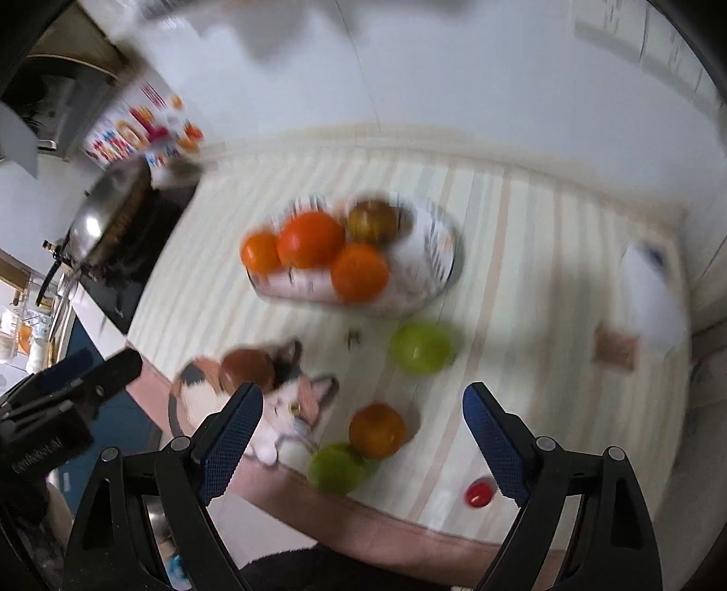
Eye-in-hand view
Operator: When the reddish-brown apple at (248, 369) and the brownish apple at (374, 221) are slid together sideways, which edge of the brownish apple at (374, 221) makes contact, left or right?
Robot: left
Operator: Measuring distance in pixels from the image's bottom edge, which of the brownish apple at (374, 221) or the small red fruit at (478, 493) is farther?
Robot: the brownish apple
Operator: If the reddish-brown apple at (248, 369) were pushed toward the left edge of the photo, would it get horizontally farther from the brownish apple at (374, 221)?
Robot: yes
